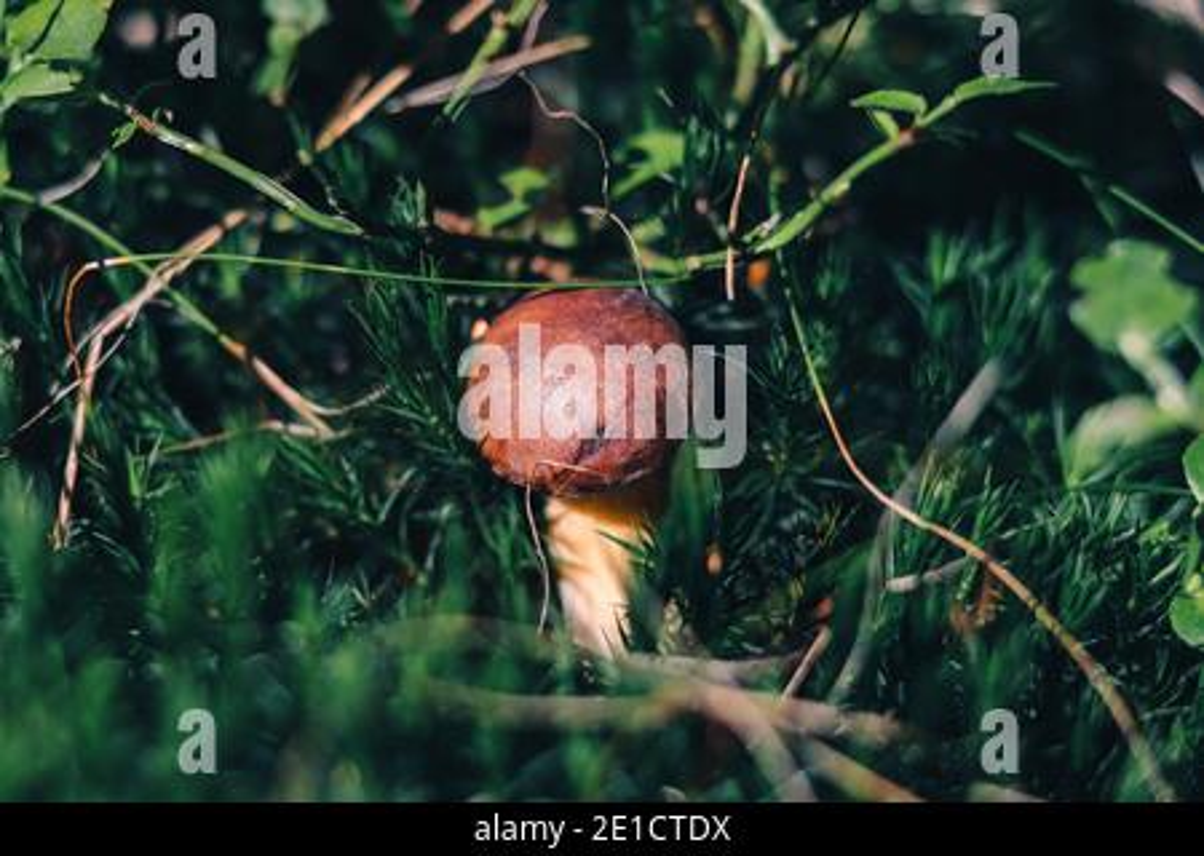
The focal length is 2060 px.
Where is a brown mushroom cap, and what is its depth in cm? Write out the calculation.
Position in the image: (592, 445)
Opposite edges: (568, 496), (600, 290)
Size in the image = √((600 − 568)² + (496 − 290)²) = 208 px
Real size ≈ 4.3 cm
Depth = focal length × real size / size in the image = 2060 × 4.3 / 208 = 42.6 cm
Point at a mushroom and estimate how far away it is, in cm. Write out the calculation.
Position in the image: (584, 434)
Opposite edges: (571, 290), (603, 654)
Size in the image = √((603 − 571)² + (654 − 290)²) = 365 px
Real size ≈ 7.5 cm
Depth = focal length × real size / size in the image = 2060 × 7.5 / 365 = 42.3 cm
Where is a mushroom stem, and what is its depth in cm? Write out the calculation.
Position in the image: (600, 557)
Opposite edges: (587, 646), (614, 490)
Size in the image = √((614 − 587)² + (646 − 490)²) = 158 px
Real size ≈ 3.4 cm
Depth = focal length × real size / size in the image = 2060 × 3.4 / 158 = 44.3 cm
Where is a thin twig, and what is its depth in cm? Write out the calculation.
Position in the image: (1007, 579)
Opposite edges: (787, 290), (1173, 798)
Size in the image = √((1173 − 787)² + (798 − 290)²) = 638 px
Real size ≈ 12.2 cm
Depth = focal length × real size / size in the image = 2060 × 12.2 / 638 = 39.4 cm
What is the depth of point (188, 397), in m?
0.484
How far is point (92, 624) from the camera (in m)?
0.401
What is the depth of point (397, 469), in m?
0.464
